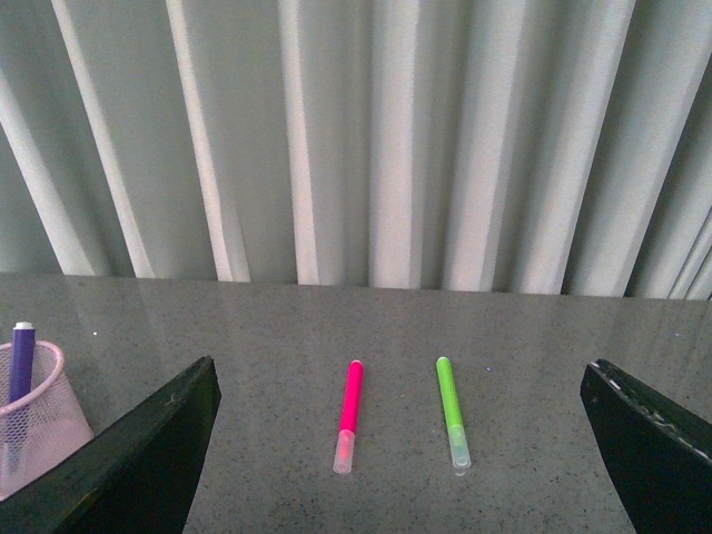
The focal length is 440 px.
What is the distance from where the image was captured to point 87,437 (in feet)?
1.287

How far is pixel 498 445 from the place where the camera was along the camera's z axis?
15.94 inches

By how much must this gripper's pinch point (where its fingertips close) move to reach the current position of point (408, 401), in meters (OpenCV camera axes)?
(0.046, 0.110, 0.354)

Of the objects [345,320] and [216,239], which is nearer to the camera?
[345,320]

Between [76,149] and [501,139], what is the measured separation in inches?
22.59

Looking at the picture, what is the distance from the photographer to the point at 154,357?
523mm

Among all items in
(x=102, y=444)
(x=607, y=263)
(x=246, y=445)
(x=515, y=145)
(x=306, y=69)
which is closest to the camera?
(x=102, y=444)

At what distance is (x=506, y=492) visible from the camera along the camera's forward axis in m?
0.364

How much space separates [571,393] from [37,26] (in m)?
0.758

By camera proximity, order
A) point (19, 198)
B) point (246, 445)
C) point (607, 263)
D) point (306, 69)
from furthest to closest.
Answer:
point (19, 198) > point (607, 263) > point (306, 69) > point (246, 445)

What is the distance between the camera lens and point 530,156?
58.5 centimetres

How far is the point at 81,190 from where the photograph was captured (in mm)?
636

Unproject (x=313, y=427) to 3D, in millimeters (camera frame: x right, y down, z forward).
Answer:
(-42, 150, 425)

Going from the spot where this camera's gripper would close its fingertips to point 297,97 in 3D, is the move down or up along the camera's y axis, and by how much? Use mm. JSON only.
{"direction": "up", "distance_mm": 231}

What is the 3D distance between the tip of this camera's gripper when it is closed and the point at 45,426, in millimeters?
345

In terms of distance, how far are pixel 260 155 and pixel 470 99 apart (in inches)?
11.16

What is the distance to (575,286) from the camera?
2.137 ft

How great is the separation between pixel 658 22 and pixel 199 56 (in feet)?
1.666

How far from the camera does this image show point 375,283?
0.685m

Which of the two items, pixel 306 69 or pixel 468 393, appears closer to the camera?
pixel 468 393

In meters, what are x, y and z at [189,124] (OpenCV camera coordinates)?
(-0.207, -0.184, 0.546)

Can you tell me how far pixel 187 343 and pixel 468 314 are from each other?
366mm

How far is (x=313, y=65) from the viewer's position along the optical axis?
517mm

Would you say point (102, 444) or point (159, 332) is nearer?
point (102, 444)

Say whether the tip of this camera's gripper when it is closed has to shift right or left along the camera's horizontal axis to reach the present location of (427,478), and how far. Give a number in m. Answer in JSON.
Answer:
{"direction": "right", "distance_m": 0.053}

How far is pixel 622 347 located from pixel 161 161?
642 millimetres

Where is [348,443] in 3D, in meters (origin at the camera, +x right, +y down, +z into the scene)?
(-0.007, 0.153, 0.396)
